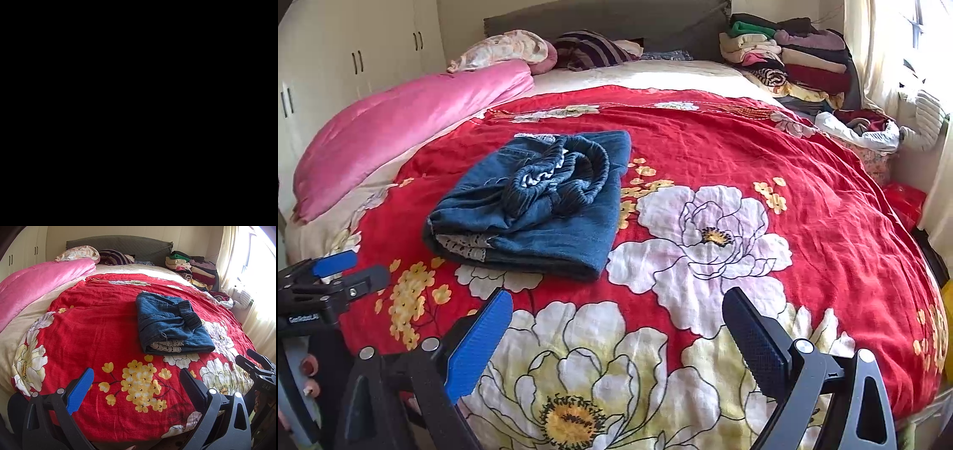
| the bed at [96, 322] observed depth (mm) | 229 |
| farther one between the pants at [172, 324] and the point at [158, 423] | pants at [172, 324] |
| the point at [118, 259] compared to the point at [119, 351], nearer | point at [119, 351] |
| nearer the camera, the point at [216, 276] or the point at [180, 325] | point at [180, 325] |
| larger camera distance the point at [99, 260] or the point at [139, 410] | point at [99, 260] |
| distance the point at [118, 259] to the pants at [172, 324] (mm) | 1513 |
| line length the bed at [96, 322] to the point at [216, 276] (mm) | 2117 |
